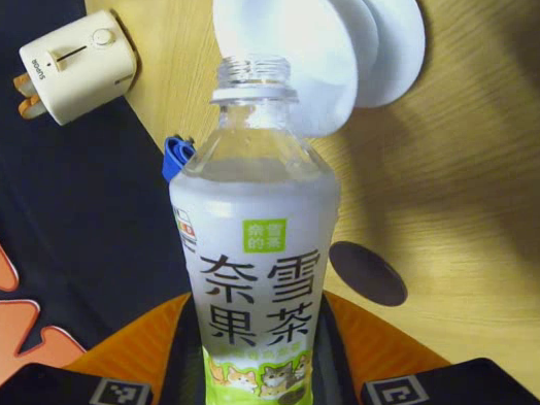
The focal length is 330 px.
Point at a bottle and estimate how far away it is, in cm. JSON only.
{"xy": [255, 189], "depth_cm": 9.3}
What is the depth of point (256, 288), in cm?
9.6
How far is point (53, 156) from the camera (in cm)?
56.8
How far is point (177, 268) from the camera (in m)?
0.609
